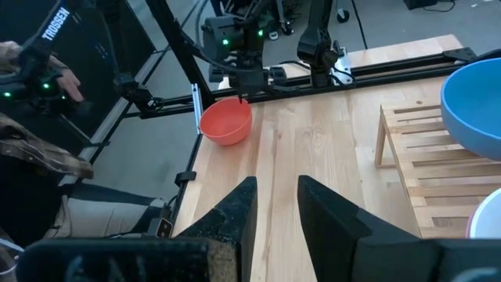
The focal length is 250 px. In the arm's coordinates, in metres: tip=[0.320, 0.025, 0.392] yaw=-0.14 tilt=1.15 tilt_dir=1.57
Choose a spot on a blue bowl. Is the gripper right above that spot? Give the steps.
Blue bowl: pixel (472, 85)
Going straight down, the gripper lands: below the image
Gap right in the image: about 0.248 m
Gap up in the image: about 0.230 m
Image right, in the arm's axes = (cos(yaw), sin(yaw)) = (cos(-0.14), sin(-0.14)) = (0.990, -0.140)
Image up, in the arm's axes = (-sin(yaw), cos(yaw)) = (0.140, 0.990)
Move = gap right * image right + gap up * image up = 0.248 * (0.990, -0.140) + 0.230 * (0.140, 0.990) = (0.278, 0.193) m
Goal = tip + move = (0.320, 0.025) + (0.278, 0.193) = (0.598, 0.218) m
Distance to move = sqrt(0.278^2 + 0.193^2) = 0.338 m
Lined up (within 0.02 m)? 0.338 >= 0.02, so no
